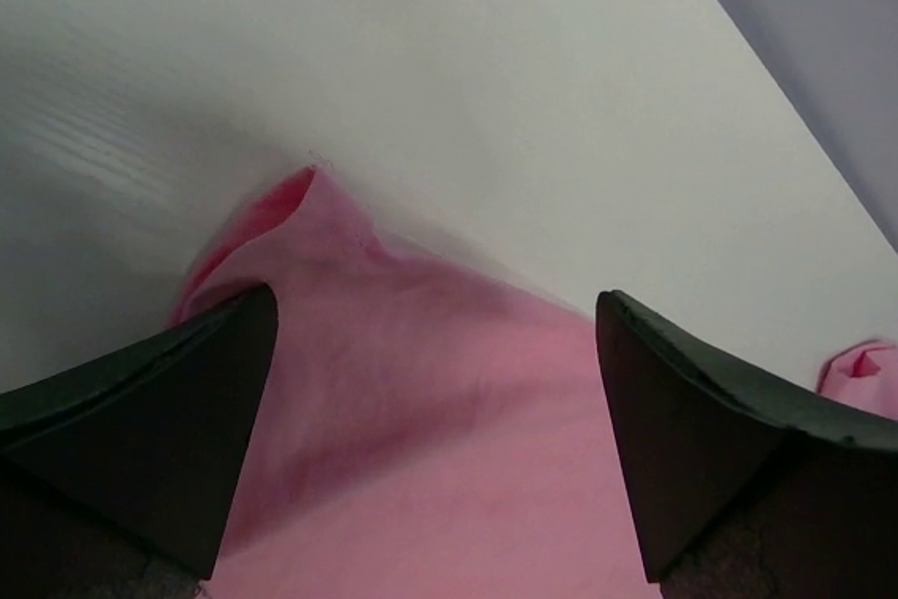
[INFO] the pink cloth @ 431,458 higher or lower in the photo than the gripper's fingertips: lower
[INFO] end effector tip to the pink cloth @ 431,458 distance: 7 centimetres
